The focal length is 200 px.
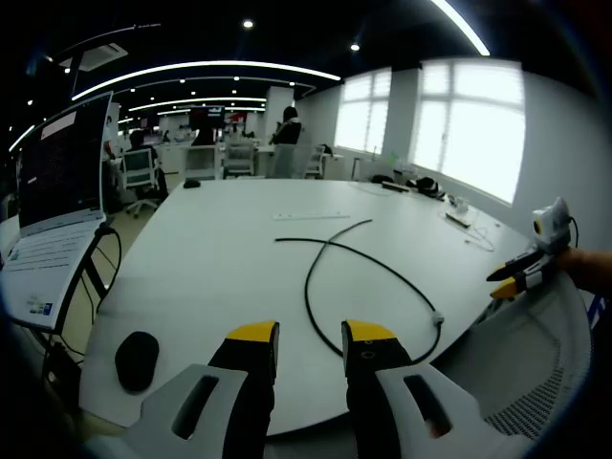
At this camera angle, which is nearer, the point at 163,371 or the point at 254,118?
the point at 163,371

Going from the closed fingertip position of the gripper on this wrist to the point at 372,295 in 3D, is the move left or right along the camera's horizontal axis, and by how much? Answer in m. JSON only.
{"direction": "right", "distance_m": 0.125}

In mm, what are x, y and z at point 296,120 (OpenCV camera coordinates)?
(-159, -1433, 2369)

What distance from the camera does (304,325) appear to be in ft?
0.986

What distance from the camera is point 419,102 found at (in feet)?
6.981

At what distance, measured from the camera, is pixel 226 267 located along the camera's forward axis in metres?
0.407

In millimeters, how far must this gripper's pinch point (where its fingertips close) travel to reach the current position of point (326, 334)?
204

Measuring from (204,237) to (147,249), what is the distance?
0.169 metres

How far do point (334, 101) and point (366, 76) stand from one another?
1130mm

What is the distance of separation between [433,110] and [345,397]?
3.028m

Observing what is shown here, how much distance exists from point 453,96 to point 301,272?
2.853m

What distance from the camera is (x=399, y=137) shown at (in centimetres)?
252.4

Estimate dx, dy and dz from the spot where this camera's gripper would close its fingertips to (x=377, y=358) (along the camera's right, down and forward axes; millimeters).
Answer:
(26, -4, -45)

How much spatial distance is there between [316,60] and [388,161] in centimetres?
275.3

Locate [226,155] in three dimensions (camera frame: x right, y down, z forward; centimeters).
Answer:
(-133.5, -121.1, 290.7)

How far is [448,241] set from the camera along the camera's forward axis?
2.190 feet

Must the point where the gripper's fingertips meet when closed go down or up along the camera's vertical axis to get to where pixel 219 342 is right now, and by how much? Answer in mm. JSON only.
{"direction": "down", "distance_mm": 106}

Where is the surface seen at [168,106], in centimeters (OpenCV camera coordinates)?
(-429.3, -379.4, 418.7)

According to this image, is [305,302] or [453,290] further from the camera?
[453,290]

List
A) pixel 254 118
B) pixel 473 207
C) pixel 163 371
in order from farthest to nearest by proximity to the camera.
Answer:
pixel 254 118 > pixel 473 207 > pixel 163 371

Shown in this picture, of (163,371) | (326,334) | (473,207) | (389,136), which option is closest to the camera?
(163,371)

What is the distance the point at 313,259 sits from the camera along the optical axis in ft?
1.568

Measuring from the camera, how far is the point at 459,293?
1.276 feet

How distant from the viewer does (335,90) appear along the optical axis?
3779 mm

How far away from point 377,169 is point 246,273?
5.400 ft

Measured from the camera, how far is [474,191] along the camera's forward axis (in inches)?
66.26

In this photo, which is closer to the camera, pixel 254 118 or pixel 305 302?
pixel 305 302
